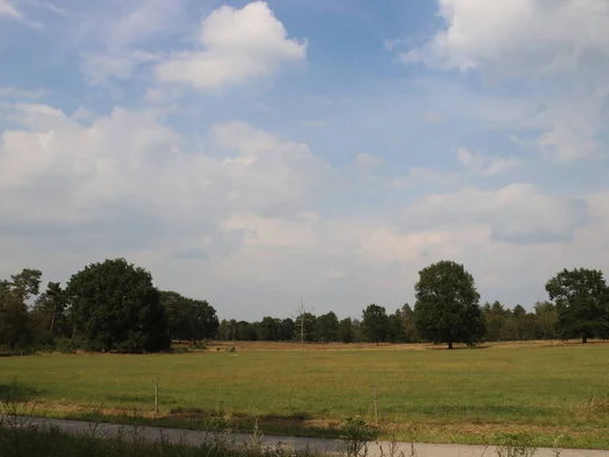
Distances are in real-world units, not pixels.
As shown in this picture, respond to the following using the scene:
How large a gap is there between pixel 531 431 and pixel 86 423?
12892 millimetres

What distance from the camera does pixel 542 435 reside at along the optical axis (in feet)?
47.4

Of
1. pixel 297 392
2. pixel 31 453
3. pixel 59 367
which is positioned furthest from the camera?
pixel 59 367

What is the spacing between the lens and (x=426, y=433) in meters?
15.0

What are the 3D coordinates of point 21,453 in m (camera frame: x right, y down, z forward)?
(-3.76, 2.98, 7.34)

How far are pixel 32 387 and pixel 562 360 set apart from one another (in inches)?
1971

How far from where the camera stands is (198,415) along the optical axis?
20.0 m

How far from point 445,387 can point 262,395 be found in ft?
34.7

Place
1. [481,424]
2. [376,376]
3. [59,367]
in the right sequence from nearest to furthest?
[481,424], [376,376], [59,367]

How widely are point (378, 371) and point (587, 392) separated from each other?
857 inches

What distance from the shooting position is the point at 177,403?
24.8 metres

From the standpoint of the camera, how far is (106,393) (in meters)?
30.0

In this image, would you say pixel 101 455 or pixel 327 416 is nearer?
pixel 101 455

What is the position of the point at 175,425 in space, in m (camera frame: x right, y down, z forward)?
(-3.88, 5.93, 16.67)

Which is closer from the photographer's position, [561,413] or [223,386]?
[561,413]

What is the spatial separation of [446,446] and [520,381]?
24.7m

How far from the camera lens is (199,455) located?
7.28m

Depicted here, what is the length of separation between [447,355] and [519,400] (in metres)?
56.8

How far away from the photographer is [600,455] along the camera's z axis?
1178 cm

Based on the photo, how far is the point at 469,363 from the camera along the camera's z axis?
5624 centimetres

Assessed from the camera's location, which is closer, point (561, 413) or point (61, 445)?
point (61, 445)

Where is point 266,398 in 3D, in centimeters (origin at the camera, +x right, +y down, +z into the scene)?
(-187, 843, 2755)

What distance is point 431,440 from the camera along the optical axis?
13820 millimetres
